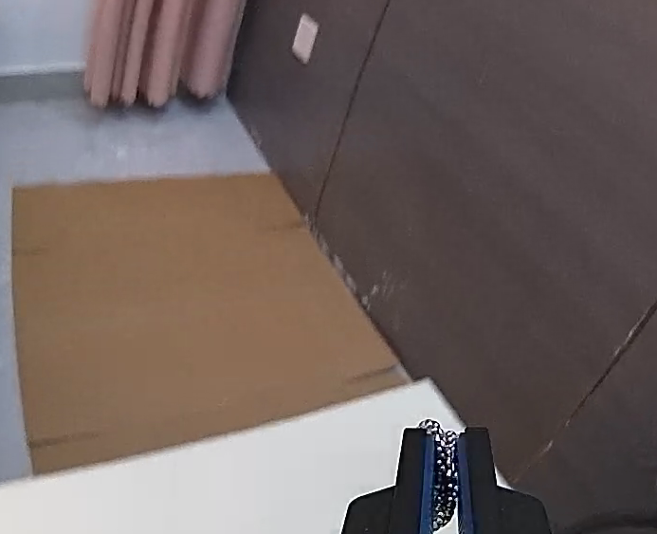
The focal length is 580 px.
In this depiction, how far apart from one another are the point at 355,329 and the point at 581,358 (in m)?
0.514

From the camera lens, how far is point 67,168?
1.343 m

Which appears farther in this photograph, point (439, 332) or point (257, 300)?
point (257, 300)

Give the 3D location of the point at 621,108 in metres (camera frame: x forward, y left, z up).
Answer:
(0.651, -0.361, 0.206)

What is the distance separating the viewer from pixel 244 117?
1.697 metres

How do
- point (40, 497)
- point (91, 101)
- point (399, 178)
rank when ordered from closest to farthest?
point (40, 497) → point (399, 178) → point (91, 101)

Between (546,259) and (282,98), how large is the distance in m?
0.905

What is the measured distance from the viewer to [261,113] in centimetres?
158.6

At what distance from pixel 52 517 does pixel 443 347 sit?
0.785 m

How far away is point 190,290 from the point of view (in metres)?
1.140

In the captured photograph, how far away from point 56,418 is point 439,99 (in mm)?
819

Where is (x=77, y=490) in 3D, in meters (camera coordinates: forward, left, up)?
(0.325, 0.163, -0.135)

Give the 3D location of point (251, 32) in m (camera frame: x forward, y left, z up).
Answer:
(1.614, 0.246, 0.682)

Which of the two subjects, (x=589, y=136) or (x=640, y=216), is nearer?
(x=640, y=216)

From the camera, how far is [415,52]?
993mm

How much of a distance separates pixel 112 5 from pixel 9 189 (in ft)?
1.706

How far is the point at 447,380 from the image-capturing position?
999 millimetres

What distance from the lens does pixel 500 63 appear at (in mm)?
822

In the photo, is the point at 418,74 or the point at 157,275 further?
the point at 157,275

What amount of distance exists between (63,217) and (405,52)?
802 millimetres

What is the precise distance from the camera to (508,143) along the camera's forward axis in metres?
0.824

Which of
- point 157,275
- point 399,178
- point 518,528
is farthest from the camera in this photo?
point 157,275

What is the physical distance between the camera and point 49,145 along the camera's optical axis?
139.8 centimetres
